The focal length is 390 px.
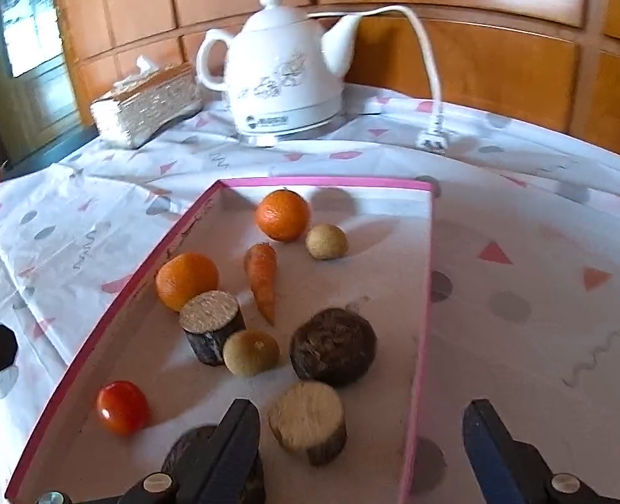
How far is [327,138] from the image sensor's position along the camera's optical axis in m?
0.470

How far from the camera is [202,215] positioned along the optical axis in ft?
1.058

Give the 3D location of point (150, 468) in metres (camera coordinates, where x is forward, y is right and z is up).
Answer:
(0.166, -0.086, -0.106)

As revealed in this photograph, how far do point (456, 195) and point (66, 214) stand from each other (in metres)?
0.470

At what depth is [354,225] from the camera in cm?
30.4

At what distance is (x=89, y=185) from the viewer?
0.501 m

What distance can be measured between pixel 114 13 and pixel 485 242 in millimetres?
1121

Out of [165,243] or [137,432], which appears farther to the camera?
[165,243]

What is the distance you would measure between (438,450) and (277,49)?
430 mm

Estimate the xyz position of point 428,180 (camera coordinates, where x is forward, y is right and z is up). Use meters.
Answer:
(0.335, 0.104, 0.066)

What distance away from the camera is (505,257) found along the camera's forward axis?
0.261 meters

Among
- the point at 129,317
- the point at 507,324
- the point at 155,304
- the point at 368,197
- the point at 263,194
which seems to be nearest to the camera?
the point at 507,324

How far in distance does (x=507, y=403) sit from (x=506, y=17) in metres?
0.422

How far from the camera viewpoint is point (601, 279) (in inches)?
9.13

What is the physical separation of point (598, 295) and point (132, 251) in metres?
0.387

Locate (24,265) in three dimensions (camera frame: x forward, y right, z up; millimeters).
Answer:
(359, -329, -3)

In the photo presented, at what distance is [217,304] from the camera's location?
21.6 cm

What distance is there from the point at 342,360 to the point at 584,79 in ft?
1.368

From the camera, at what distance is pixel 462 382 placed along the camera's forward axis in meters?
0.186

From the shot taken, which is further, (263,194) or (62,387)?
(263,194)

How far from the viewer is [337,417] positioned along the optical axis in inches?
5.96

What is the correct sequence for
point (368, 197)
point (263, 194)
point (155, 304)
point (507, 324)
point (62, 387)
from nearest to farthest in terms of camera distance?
1. point (62, 387)
2. point (507, 324)
3. point (155, 304)
4. point (368, 197)
5. point (263, 194)

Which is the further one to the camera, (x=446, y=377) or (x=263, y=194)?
(x=263, y=194)
